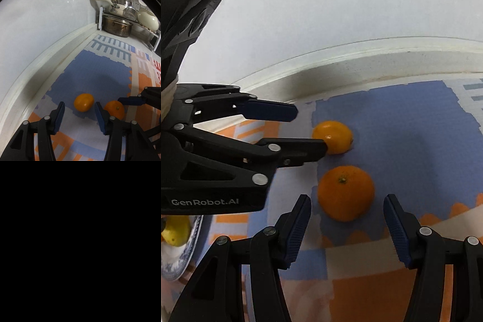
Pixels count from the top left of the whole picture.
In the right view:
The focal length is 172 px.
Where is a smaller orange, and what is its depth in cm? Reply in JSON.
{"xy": [334, 136], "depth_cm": 14.9}
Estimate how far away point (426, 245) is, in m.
0.06
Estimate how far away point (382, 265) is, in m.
0.10
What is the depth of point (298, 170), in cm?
16.2
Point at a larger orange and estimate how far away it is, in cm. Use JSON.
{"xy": [346, 193], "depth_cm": 10.7}
